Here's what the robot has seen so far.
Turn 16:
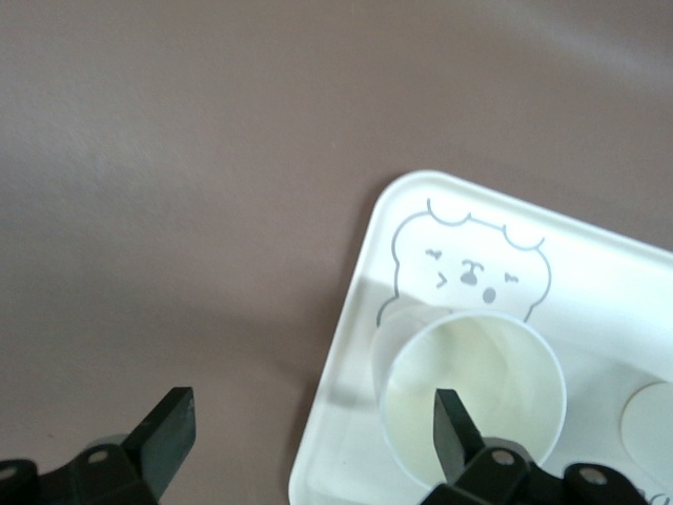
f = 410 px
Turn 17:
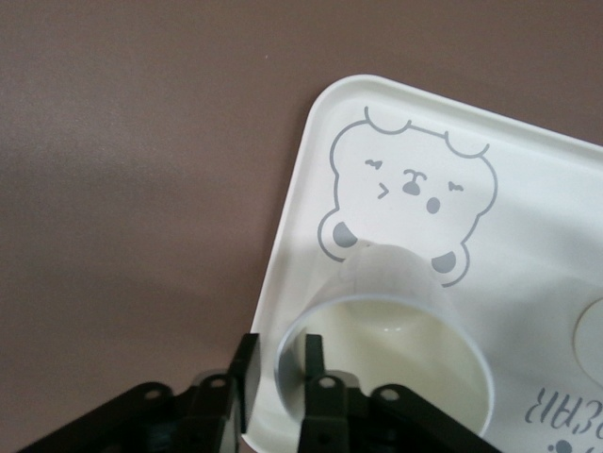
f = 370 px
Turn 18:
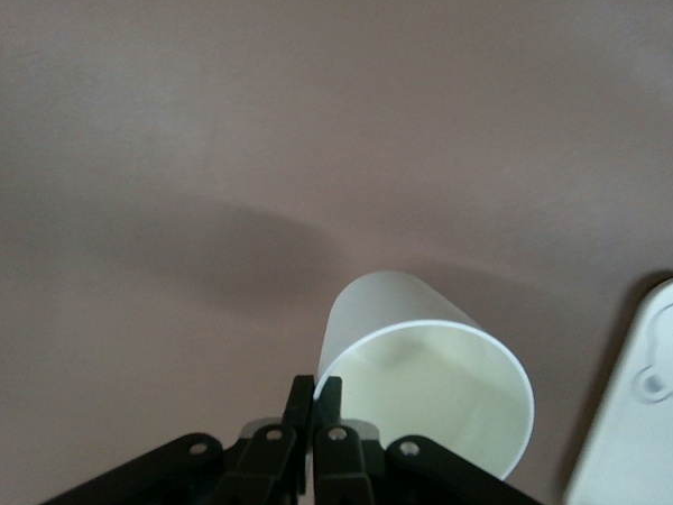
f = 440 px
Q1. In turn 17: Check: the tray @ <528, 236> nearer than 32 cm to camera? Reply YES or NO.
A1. YES

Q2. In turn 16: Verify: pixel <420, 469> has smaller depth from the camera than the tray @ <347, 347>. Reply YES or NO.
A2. YES

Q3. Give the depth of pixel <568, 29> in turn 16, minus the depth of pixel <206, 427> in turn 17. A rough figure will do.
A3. 16 cm

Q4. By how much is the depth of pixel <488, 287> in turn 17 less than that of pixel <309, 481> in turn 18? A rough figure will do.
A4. 7 cm

